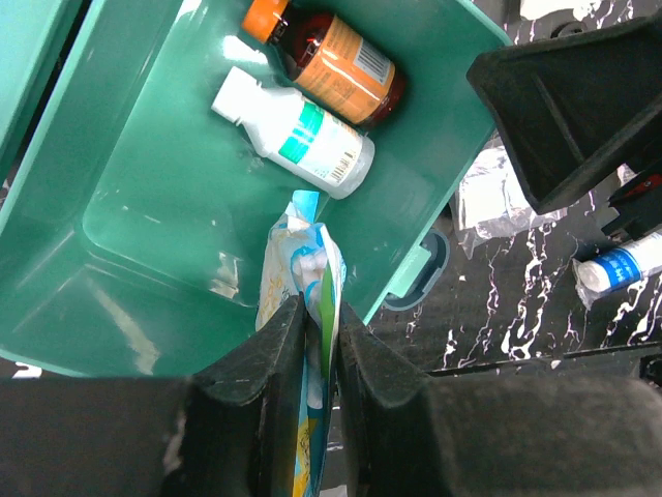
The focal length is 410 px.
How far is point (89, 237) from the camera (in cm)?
26.6
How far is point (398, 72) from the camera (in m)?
0.24
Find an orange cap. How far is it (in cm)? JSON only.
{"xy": [263, 16], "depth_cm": 21.7}
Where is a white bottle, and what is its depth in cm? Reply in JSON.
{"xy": [291, 129], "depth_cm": 23.1}
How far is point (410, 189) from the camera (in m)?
0.21
